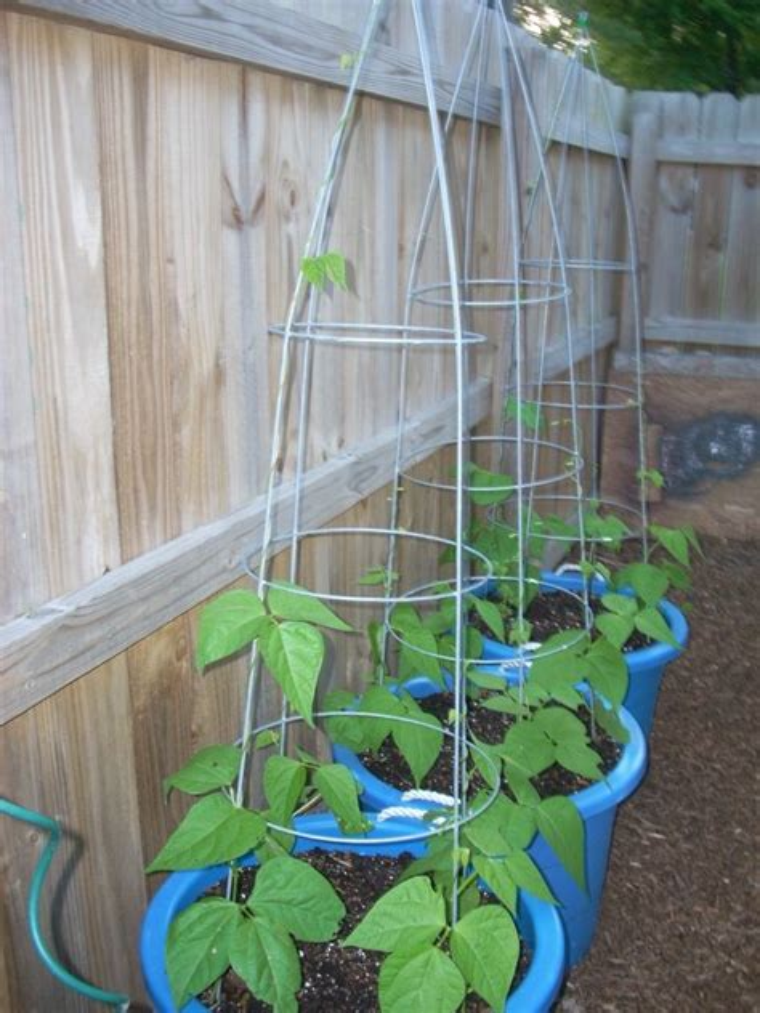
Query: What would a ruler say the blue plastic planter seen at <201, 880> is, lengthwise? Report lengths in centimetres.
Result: 44.5 centimetres
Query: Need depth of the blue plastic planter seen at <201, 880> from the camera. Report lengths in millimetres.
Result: 1841 millimetres
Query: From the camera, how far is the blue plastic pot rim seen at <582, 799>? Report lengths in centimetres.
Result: 210.2 centimetres
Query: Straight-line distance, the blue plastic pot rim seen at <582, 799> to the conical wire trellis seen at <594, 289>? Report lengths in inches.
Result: 74.8 inches
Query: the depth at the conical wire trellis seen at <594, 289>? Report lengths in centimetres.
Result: 378.3 centimetres
